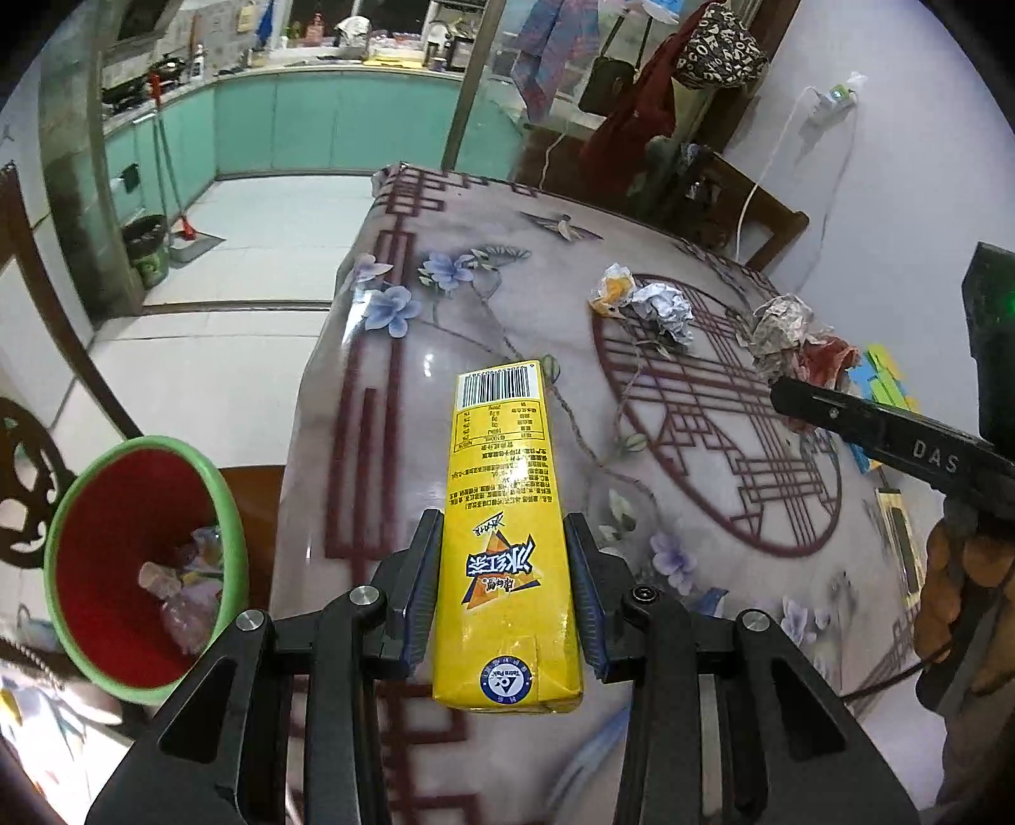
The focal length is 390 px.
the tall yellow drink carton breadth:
35 millimetres
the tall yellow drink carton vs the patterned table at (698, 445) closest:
The tall yellow drink carton
